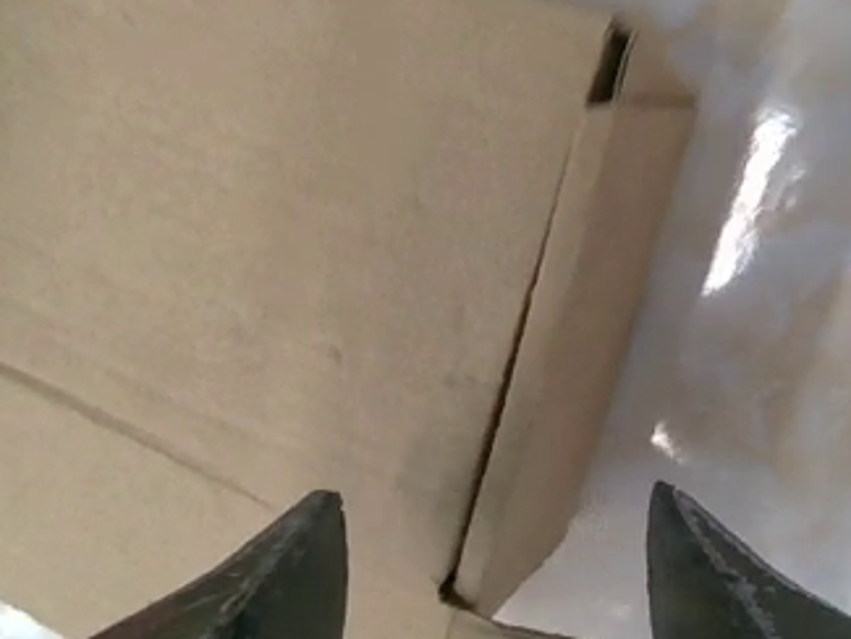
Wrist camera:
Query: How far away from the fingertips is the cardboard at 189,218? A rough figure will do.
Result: about 0.07 m
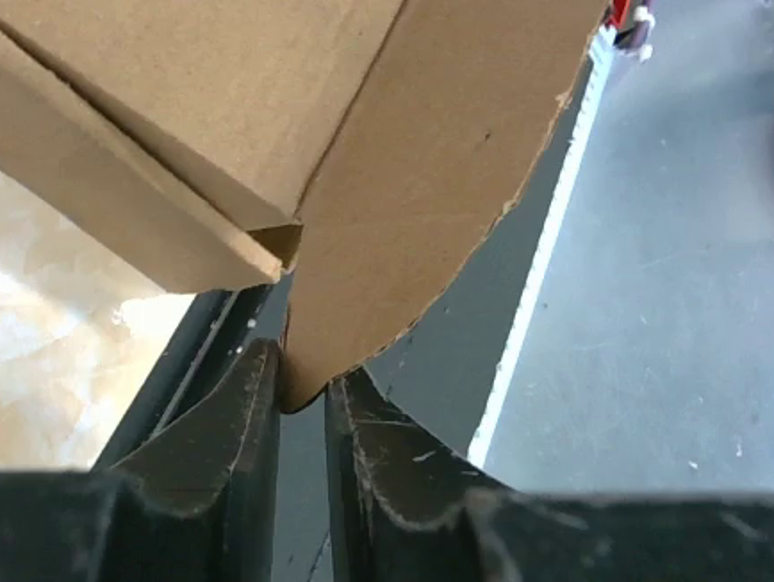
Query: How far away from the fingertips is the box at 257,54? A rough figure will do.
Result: about 0.07 m
